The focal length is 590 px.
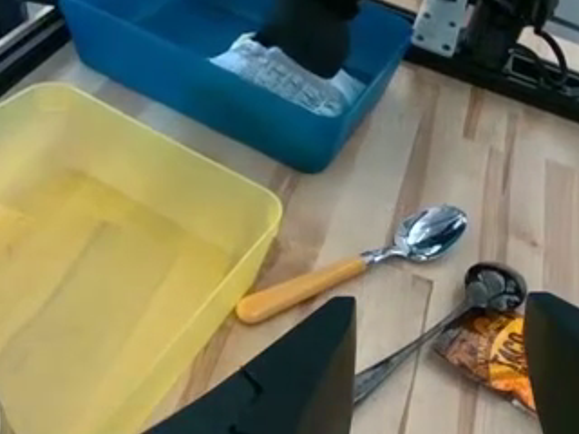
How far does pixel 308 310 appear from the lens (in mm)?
402

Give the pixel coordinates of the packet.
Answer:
(290, 76)

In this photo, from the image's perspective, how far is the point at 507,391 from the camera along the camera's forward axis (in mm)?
368

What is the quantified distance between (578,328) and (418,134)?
47.9cm

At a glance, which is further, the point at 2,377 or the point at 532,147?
the point at 532,147

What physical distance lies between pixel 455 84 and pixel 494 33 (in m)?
0.066

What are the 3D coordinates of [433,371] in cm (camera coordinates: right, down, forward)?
(9.6, 10.3, 38.1)

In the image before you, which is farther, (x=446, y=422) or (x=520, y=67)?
(x=520, y=67)

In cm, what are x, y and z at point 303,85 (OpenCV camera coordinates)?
(1.2, -10.5, 47.5)

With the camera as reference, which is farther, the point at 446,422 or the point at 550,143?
the point at 550,143

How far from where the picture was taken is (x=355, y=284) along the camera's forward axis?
0.421 meters

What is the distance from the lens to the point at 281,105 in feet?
1.464

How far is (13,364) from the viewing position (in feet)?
1.161

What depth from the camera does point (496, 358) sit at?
0.381 metres

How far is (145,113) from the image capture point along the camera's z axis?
50.6 centimetres

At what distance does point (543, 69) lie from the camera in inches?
24.41

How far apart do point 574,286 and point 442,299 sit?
0.121m

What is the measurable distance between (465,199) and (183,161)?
243 millimetres
